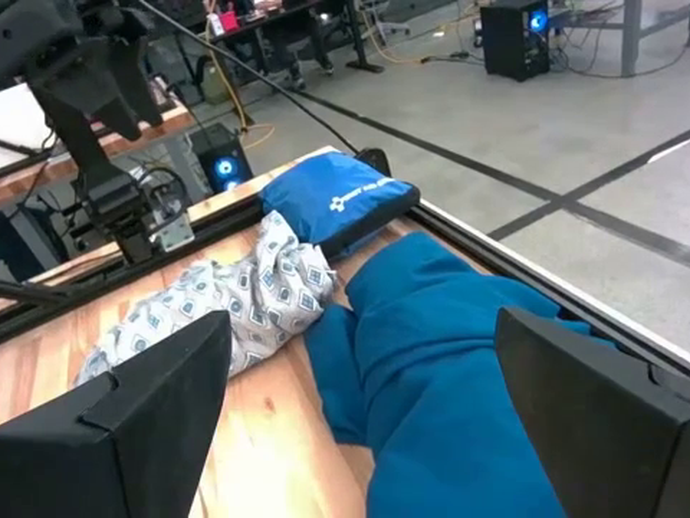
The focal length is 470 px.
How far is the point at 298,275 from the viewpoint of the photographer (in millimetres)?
489

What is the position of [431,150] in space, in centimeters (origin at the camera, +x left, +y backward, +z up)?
(-53.4, -290.1, 66.9)

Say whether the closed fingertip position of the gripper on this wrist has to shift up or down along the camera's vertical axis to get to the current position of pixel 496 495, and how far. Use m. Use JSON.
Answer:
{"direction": "down", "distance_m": 0.120}

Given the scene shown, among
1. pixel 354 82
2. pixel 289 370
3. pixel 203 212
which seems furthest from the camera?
pixel 354 82

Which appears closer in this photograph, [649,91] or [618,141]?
[618,141]

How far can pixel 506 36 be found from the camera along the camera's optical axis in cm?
334.0

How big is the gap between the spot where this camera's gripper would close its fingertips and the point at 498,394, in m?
0.242

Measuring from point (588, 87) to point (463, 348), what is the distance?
327.9 cm

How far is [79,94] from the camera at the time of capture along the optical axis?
34.0 centimetres

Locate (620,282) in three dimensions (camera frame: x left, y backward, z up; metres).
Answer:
(-0.964, -1.658, -0.083)

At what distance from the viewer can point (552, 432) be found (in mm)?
86

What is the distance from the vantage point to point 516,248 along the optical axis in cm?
195.2

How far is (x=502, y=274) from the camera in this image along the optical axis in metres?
0.509

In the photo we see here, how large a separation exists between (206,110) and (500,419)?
5079mm

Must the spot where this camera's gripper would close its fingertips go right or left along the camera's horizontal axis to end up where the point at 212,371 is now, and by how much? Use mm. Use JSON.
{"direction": "left", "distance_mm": 34}

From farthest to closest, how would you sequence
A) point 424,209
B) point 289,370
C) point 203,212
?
1. point 203,212
2. point 424,209
3. point 289,370

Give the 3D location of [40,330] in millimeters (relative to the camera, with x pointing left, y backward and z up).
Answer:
(457, -684, -107)

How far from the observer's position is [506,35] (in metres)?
3.333

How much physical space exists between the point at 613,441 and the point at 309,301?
0.417 m

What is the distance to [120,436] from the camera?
0.060 meters

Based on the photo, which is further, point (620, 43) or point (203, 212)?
point (620, 43)

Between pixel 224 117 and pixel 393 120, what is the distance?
1.871 metres

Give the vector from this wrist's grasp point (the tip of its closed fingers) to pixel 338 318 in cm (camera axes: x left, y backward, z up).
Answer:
(1.4, -36.3, -4.2)

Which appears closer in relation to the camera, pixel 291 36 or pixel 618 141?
pixel 618 141

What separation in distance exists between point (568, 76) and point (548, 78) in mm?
132

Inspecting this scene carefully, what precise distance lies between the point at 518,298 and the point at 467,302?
0.212 ft

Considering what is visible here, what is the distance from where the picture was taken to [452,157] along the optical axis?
9.051 ft
